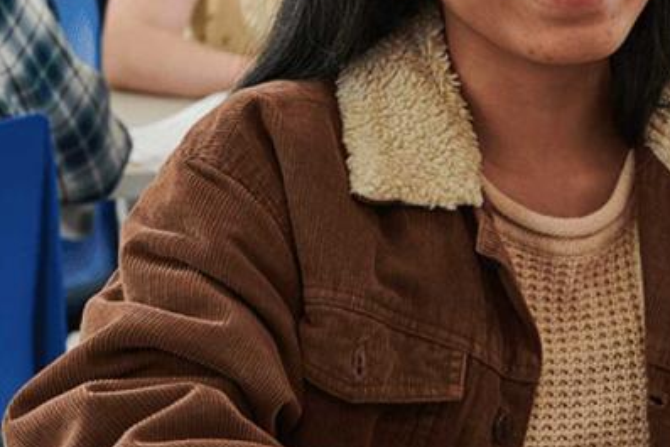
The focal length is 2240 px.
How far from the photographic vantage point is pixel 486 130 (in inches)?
65.9

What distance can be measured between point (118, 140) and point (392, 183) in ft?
4.32

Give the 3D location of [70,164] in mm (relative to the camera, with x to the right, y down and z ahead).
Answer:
(-325, -73, 2787)

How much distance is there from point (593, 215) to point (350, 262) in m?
0.21

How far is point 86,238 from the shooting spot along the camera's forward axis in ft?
12.8

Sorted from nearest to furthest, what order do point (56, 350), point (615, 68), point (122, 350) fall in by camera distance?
point (122, 350) → point (615, 68) → point (56, 350)

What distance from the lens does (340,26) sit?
169cm

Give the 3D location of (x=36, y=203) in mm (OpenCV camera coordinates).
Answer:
(-308, -21, 2348)

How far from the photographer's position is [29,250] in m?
2.37

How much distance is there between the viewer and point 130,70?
3827mm

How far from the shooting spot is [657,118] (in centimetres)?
169

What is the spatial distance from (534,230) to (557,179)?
68 mm

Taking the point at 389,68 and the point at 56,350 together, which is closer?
the point at 389,68

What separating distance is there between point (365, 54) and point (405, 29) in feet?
0.15

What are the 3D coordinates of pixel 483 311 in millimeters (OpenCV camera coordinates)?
(103, 61, 1554)

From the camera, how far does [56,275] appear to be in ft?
7.99

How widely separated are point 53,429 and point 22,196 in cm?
93

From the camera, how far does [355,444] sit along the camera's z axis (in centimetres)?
153

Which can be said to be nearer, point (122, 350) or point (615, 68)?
point (122, 350)

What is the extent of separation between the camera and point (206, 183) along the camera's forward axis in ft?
4.98

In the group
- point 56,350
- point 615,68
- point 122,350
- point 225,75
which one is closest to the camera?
point 122,350

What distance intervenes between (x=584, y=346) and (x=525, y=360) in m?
0.05

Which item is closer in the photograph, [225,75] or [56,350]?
[56,350]
